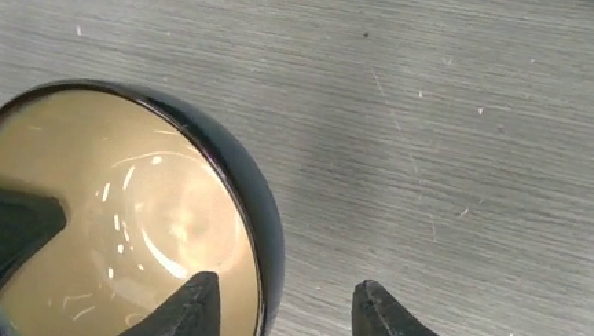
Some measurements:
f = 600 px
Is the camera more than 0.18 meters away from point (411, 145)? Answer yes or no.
yes
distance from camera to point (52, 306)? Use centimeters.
23.2 centimeters
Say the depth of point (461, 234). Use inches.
13.1 inches
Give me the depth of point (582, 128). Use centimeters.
31.3 centimeters
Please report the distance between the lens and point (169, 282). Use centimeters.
23.7 centimeters
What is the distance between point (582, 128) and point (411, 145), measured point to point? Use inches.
3.5 inches
